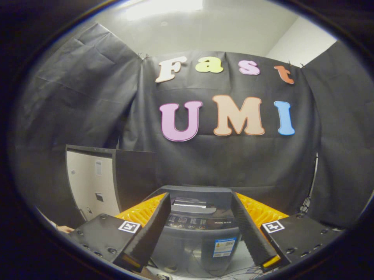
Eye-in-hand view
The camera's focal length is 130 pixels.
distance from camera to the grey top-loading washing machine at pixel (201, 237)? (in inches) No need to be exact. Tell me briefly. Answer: The depth is 10 in.
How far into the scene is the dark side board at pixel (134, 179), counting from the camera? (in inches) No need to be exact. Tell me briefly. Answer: 16 in from the camera.
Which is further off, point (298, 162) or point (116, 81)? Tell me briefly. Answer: Point (116, 81) is the farther one.
